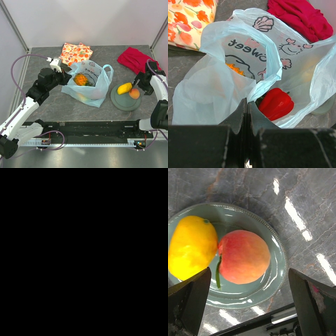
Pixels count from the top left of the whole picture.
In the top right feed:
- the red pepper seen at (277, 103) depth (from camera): 35.9 cm
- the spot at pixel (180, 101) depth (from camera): 30.6 cm
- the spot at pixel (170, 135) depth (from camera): 3.2 cm
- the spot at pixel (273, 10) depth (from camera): 57.3 cm
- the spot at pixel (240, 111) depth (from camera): 10.5 cm
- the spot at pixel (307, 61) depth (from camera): 32.4 cm
